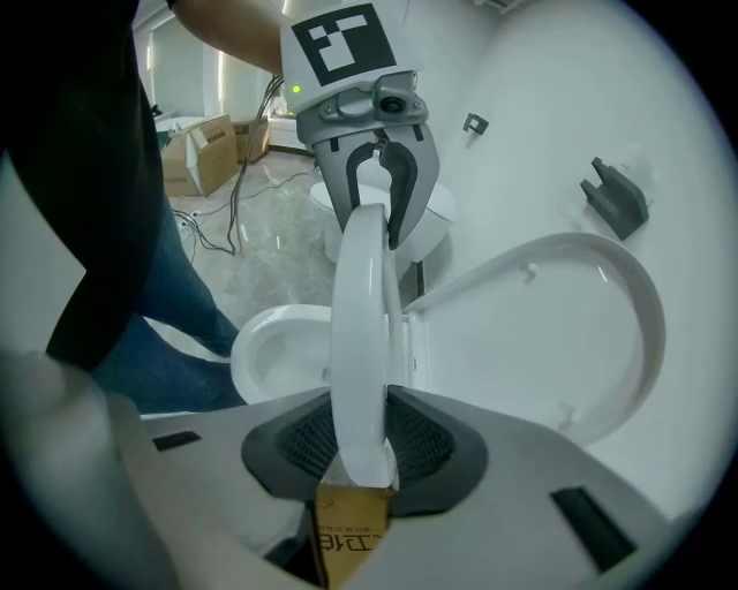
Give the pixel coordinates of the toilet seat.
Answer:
[360,347]

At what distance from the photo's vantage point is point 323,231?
4.087 feet

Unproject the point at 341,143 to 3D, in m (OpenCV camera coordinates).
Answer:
(-0.022, -0.123, 0.112)

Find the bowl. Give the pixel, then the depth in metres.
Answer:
(271, 347), 0.500 metres

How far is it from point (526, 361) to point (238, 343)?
0.646 meters

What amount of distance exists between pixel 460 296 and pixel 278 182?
193.9 cm

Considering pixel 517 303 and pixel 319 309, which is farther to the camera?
pixel 319 309

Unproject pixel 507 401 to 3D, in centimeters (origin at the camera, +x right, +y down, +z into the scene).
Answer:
(24.7, 18.9, 23.2)

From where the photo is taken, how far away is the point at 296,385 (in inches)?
20.67

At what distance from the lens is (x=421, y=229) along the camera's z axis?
76.5cm

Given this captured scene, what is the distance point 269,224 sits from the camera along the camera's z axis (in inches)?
44.74

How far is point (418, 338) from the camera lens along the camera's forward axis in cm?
48.8

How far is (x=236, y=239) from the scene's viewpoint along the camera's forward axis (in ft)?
3.248

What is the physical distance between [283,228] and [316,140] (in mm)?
1252

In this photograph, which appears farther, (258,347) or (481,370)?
(258,347)

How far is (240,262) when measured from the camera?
36.04 inches

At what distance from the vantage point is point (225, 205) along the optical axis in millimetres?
1132

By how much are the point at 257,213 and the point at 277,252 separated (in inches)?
19.43

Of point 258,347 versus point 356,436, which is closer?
point 356,436
